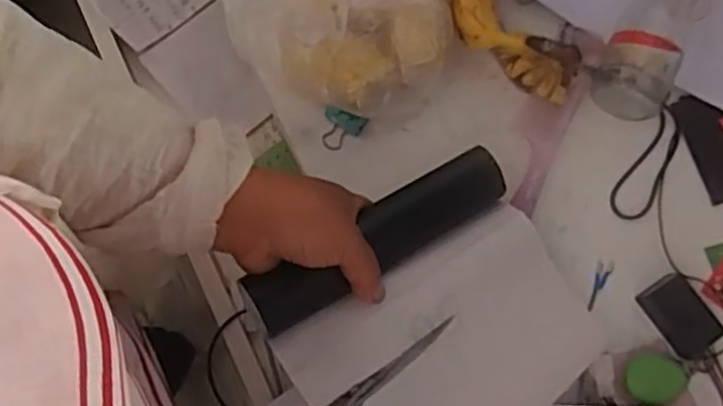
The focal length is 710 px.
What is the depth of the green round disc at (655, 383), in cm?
52.1
